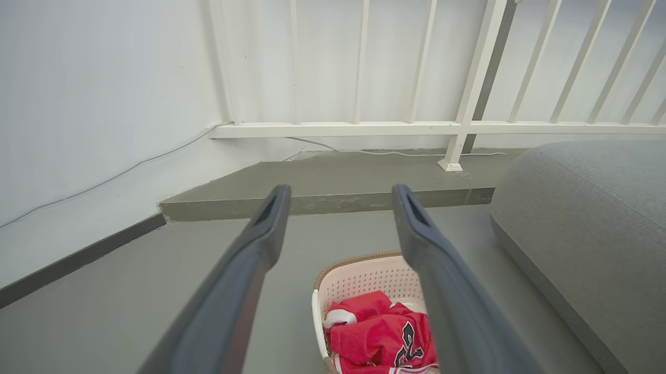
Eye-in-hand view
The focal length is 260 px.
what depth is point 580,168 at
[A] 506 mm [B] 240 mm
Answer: A
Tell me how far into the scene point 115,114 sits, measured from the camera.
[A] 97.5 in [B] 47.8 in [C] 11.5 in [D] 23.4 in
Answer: D
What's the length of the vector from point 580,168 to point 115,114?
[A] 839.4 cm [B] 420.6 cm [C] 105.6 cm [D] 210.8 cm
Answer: C
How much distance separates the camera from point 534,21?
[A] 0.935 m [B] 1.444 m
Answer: A
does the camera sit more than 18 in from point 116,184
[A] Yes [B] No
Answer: A
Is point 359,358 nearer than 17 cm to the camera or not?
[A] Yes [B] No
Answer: B
